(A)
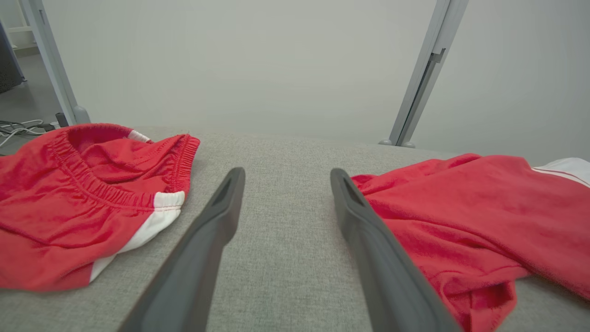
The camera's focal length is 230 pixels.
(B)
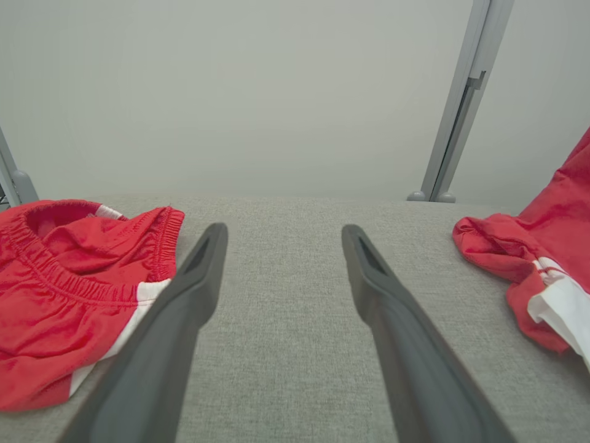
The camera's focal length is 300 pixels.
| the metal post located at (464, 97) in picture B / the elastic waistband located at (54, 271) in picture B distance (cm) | 69.7 |
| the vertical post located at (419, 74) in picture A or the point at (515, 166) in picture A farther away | vertical post located at (419, 74) in picture A |
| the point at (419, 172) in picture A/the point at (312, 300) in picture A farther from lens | point at (419, 172) in picture A |
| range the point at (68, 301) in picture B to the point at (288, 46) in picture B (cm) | 52.5 |
